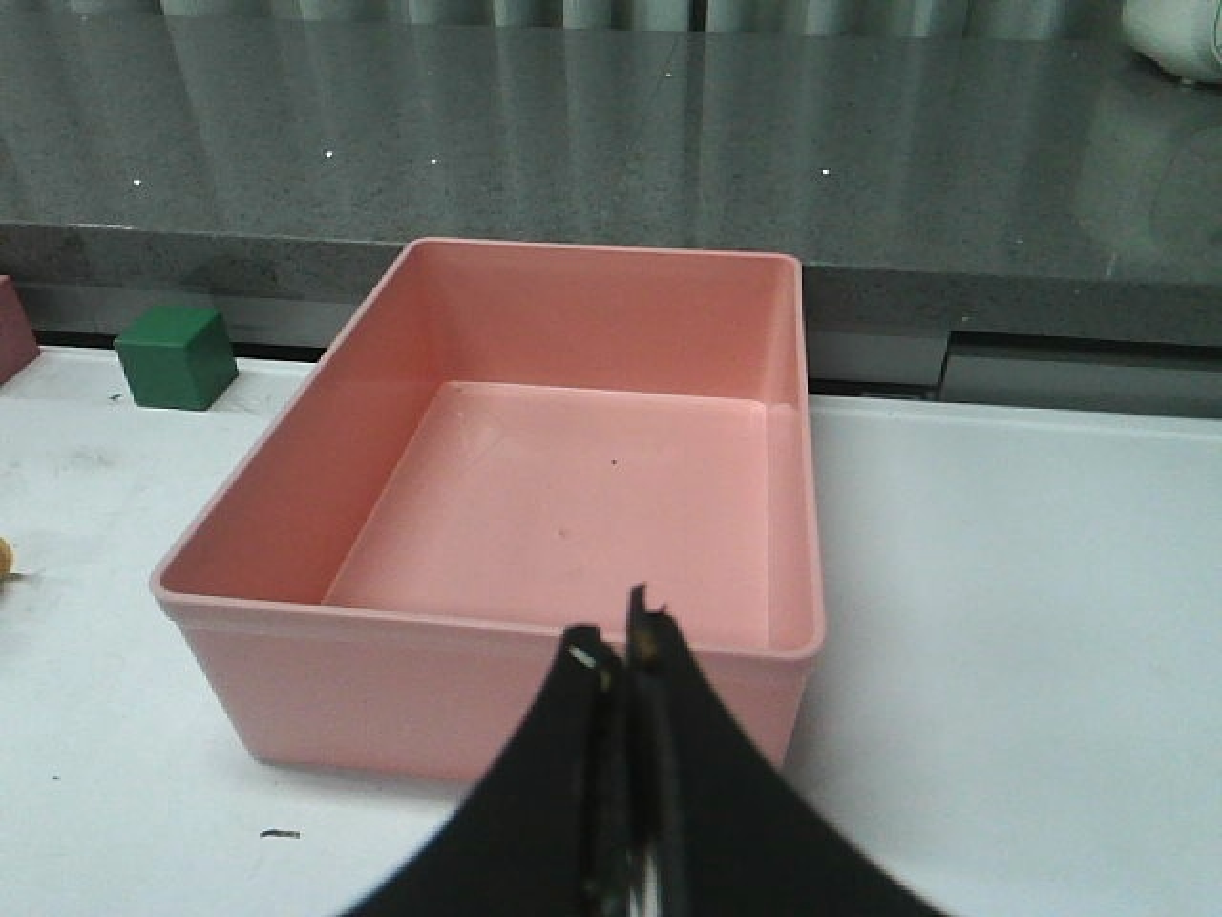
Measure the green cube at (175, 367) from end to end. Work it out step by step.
Actual span ≈ 6.6 cm
Opposite edges: (175, 306), (175, 407)
Apparent span = 407 - 306 = 101 px
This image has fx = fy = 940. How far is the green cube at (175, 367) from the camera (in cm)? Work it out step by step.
Depth = focal length * actual span / apparent span = 940 * 6.6 / 101 = 61.4 cm
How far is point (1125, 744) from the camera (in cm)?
39.7
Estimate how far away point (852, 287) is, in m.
0.571
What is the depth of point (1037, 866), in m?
0.353
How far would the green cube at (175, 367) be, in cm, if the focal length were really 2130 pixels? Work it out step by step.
Depth = focal length * actual span / apparent span = 2130 * 6.6 / 101 = 139.2 cm
